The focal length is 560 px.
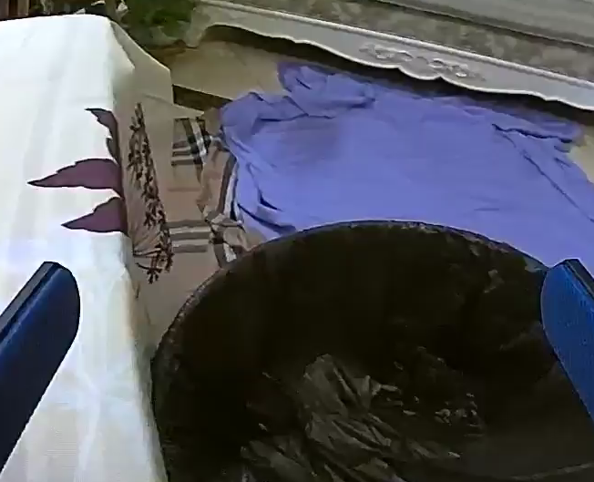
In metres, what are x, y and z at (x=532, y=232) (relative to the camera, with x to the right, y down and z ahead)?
(0.539, -0.001, 1.222)

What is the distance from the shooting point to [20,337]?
89mm

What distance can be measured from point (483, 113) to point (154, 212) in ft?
4.438

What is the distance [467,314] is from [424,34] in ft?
4.442

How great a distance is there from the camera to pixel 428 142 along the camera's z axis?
1.467 meters

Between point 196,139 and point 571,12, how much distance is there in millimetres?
1088

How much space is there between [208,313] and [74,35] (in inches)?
10.60

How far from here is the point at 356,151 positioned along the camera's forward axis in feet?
4.636

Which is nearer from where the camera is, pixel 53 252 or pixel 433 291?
pixel 53 252

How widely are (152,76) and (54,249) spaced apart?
322mm

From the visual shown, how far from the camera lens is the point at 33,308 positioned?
3.73 inches

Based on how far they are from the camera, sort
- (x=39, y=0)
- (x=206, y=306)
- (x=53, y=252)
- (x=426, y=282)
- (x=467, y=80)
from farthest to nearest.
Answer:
(x=467, y=80), (x=39, y=0), (x=426, y=282), (x=206, y=306), (x=53, y=252)

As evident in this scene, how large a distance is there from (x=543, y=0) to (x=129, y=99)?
1358mm

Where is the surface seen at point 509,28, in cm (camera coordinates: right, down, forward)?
(61.7, -58.9, 145.0)

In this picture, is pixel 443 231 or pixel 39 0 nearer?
pixel 443 231

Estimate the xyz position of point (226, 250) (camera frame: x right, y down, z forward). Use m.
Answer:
(-0.141, 0.020, 1.133)

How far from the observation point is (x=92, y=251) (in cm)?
25.1

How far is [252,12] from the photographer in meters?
1.691

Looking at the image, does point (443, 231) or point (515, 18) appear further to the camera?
point (515, 18)

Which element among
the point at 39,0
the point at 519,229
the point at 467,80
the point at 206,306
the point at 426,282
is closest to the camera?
the point at 206,306

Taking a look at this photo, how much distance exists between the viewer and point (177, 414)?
282 millimetres

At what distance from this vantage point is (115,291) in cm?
23.6

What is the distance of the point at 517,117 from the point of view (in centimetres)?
160.1
